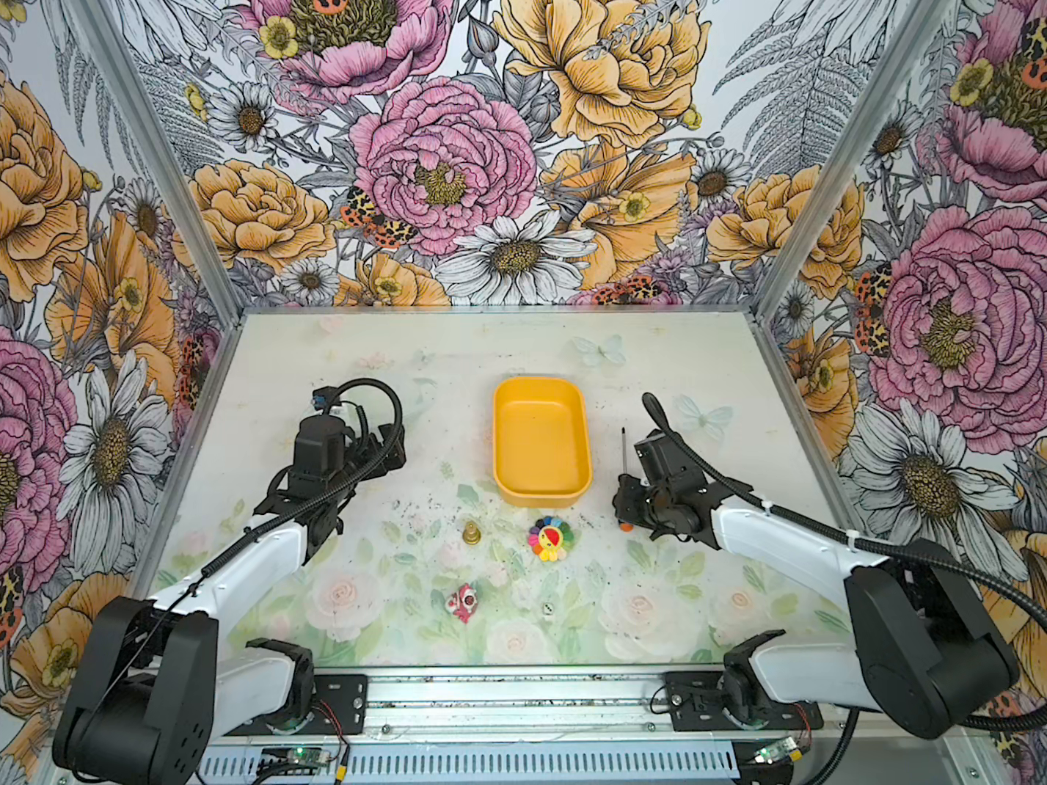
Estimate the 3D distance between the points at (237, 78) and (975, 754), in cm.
142.4
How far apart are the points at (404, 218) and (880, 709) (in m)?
0.98
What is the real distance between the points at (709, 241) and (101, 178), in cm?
109.2
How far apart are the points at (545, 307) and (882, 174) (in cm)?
65.5
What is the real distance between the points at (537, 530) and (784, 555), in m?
0.41
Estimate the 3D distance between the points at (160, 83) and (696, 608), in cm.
117.4
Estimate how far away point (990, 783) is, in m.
0.71
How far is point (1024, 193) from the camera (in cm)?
68.6
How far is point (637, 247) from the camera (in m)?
1.15
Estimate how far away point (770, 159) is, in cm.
100.9
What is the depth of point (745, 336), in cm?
121.7
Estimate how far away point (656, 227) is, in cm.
112.1
